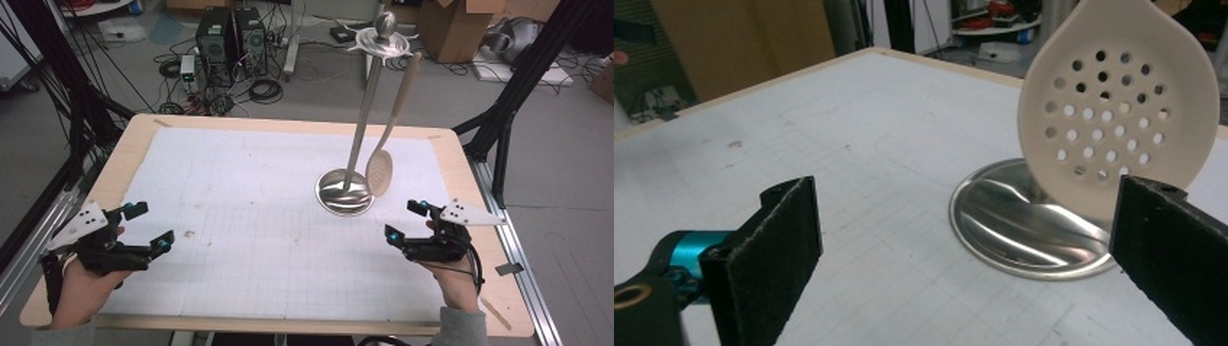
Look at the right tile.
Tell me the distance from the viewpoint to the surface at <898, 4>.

Roughly 142.4 centimetres.

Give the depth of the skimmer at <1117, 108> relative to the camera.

Roughly 21.9 centimetres.

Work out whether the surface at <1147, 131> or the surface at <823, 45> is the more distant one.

The surface at <823, 45>.

